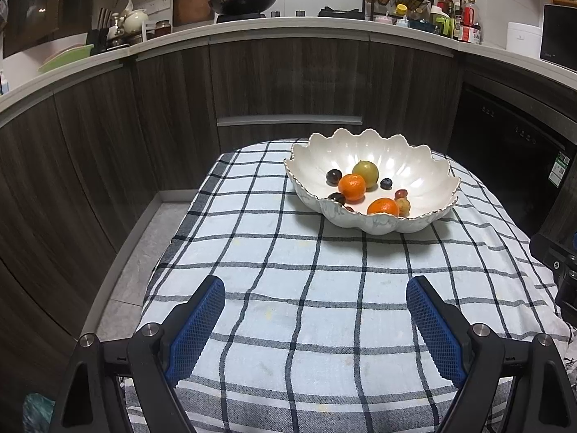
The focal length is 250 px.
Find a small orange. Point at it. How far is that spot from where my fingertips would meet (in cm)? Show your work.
Where the fingertips would meet: pixel (314, 275), depth ≈ 13.1 cm
Small orange: pixel (387, 205), depth ≈ 33.4 cm
Forward = object depth - fingertip depth = 33.4 - 13.1 = 20.3 cm
Right of the fingertips ≈ 9.9 cm
Down from the fingertips ≈ -4.1 cm
Straight-line distance = sqrt(forward^2 + right^2 + down^2) = sqrt(20.3^2 + 9.9^2 + (-4.1)^2) = 23.0 cm
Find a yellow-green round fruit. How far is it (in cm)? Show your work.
Location: (364, 168)
Edge pixels: (358, 162), (376, 183)
Size in pixels = sqrt((376 - 358)^2 + (183 - 162)^2) = 28 px
Real size ≈ 4.6 cm
Distance = focal length * real size / size in pixels = 250 * 4.6 / 28 = 41.1 cm
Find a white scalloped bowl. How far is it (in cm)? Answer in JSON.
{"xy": [431, 187], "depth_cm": 40.6}
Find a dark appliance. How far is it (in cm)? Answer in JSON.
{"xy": [508, 138], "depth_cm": 58.9}
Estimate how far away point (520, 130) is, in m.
0.528
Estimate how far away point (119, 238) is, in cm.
77.2
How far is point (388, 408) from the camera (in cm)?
16.3
